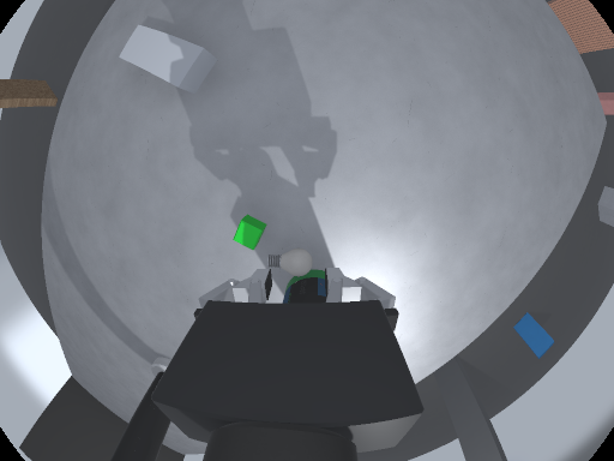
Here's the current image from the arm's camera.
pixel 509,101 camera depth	143 mm
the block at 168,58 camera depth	127 mm
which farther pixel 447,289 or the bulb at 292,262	Pixel 447,289
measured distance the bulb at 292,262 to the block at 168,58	211 mm
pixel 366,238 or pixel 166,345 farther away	Pixel 166,345
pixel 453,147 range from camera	168 mm
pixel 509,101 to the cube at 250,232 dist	299 mm
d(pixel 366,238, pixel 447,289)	122 mm
